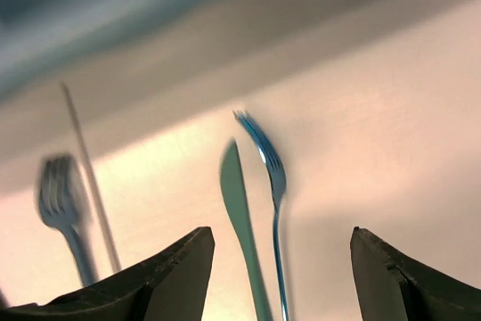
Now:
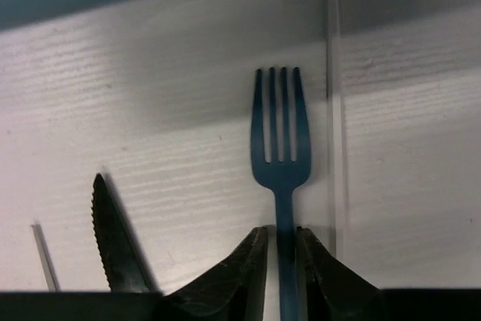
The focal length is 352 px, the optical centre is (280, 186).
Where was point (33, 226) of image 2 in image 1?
out of view
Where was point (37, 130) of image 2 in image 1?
out of view
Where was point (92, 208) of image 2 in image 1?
out of view
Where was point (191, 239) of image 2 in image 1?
[22, 266]
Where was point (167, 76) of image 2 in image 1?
out of view
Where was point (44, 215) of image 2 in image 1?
out of view
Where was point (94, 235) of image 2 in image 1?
out of view
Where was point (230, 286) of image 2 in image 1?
on the gripper
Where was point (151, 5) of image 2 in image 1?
out of view
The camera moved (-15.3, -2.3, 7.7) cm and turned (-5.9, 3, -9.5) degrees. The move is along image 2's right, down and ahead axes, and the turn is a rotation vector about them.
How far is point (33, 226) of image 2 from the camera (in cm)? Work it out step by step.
In image 1: out of view, so can't triangulate
Depth by eye ≈ 15.3 cm
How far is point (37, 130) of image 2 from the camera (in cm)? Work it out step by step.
In image 1: out of view, so can't triangulate
Depth by eye ≈ 14.4 cm
